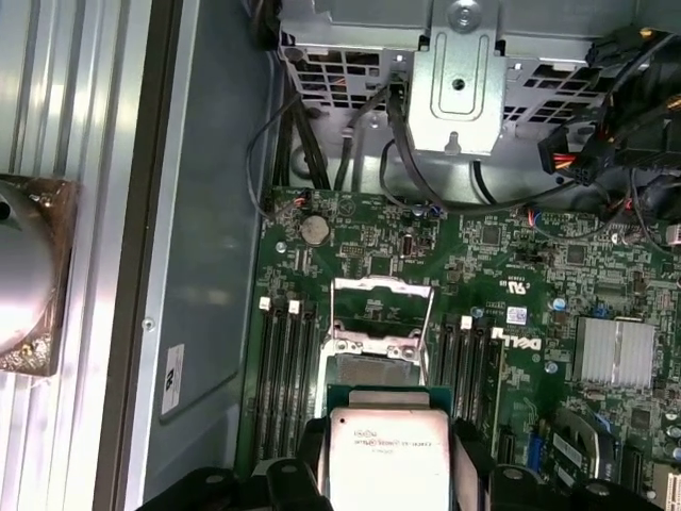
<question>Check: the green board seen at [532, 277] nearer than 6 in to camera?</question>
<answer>no</answer>
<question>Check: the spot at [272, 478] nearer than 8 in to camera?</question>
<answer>yes</answer>
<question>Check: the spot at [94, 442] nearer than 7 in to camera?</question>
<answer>no</answer>
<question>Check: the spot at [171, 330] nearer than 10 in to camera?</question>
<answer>yes</answer>
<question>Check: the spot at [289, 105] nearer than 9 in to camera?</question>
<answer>no</answer>
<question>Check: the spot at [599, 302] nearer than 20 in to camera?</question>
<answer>yes</answer>
